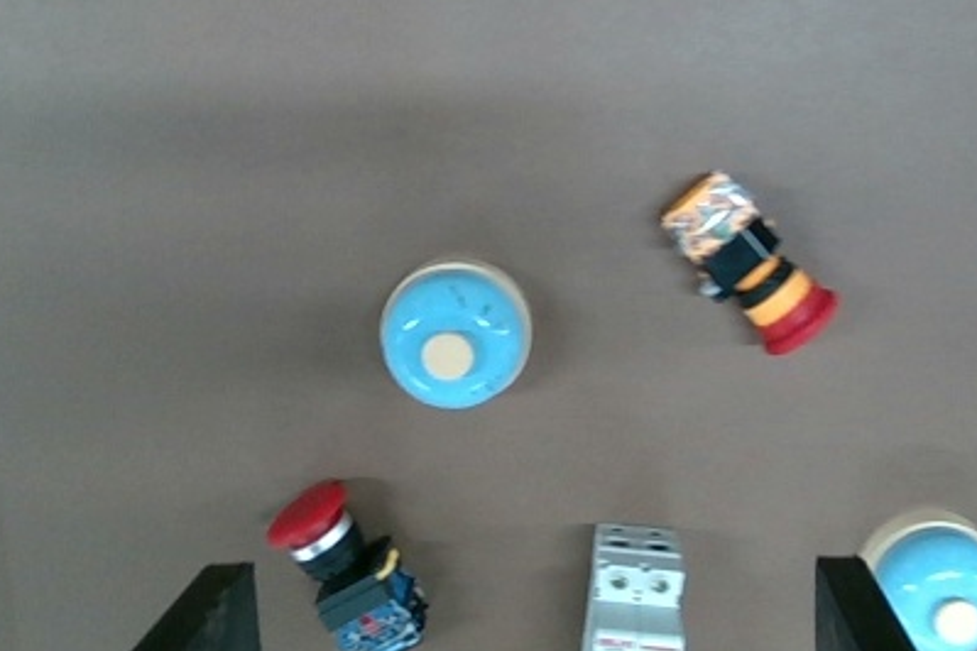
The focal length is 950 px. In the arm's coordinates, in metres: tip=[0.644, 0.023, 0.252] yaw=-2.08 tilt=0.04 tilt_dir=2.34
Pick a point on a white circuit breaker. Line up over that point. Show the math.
White circuit breaker: pixel (632, 642)
Spot straight below the gripper: (574, 279)
Error right in the picture ≈ 0.023 m
Error up in the picture ≈ -0.136 m
Picture right, in the arm's axes = (cos(yaw), sin(yaw)) = (cos(-2.08), sin(-2.08)) = (-0.487, -0.873)
Picture up, in the arm's axes = (-sin(yaw), cos(yaw)) = (0.873, -0.487)
Move = error right × picture right + error up × picture up = 0.023 × (-0.487, -0.873) + (-0.136) × (0.873, -0.487) = (-0.130, 0.046) m
Target = tip + move = (0.644, 0.023) + (-0.130, 0.046) = (0.514, 0.069) m
Distance to move = √((-0.130)² + 0.046²) = 0.138 m
Lined up to begin with (within 0.02 m)? 0.138 ≥ 0.02, so no
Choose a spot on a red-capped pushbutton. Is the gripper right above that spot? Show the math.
Red-capped pushbutton: pixel (312, 515)
Spot straight below the gripper: (574, 279)
Error right in the picture ≈ -0.112 m
Error up in the picture ≈ -0.096 m
Picture right, in the arm's axes = (cos(yaw), sin(yaw)) = (cos(-2.08), sin(-2.08)) = (-0.487, -0.873)
Picture up, in the arm's axes = (-sin(yaw), cos(yaw)) = (0.873, -0.487)
Move = error right × picture right + error up × picture up = -0.112 × (-0.487, -0.873) + (-0.096) × (0.873, -0.487) = (-0.029, 0.145) m
Target = tip + move = (0.644, 0.023) + (-0.029, 0.145) = (0.615, 0.168) m
Distance to move = √((-0.029)² + 0.145²) = 0.148 m
Lined up (within 0.02 m)? 0.148 ≥ 0.02, so no
